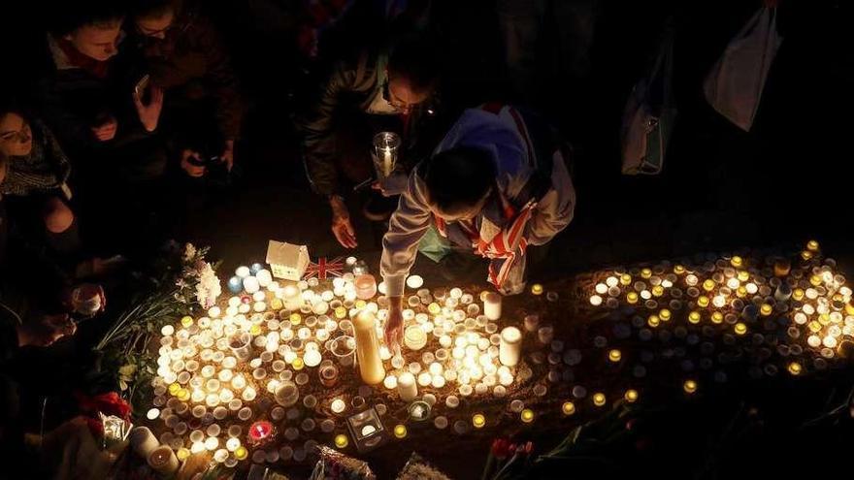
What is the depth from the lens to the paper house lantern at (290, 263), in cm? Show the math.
Opposite edges: (265, 257), (309, 265)
Actual size parallel to the image plane ≈ 27.2 cm
Apparent size = √((309 − 265)² + (265 − 257)²) = 45 px
Focal length ≈ 610 px
Distance = focal length × actual size ÷ apparent size = 610 × 27.2 ÷ 45 = 368.7 cm
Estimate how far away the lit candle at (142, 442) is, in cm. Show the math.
Opposite edges: (132, 428), (153, 451)
Actual size parallel to the image plane ≈ 15.4 cm
Apparent size = √((153 − 132)² + (451 − 428)²) = 31 px
Distance = focal length × actual size ÷ apparent size = 610 × 15.4 ÷ 31 = 303.0 cm
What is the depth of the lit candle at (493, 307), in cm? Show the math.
Opposite edges: (491, 291), (491, 320)
Actual size parallel to the image plane ≈ 17.2 cm
Apparent size = 320 − 291 = 29 px
Distance = focal length × actual size ÷ apparent size = 610 × 17.2 ÷ 29 = 361.8 cm
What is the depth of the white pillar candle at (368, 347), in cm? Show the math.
Opposite edges: (360, 310), (374, 384)
Actual size parallel to the image plane ≈ 39.9 cm
Apparent size = √((374 − 360)² + (384 − 310)²) = 75 px
Distance = focal length × actual size ÷ apparent size = 610 × 39.9 ÷ 75 = 324.5 cm
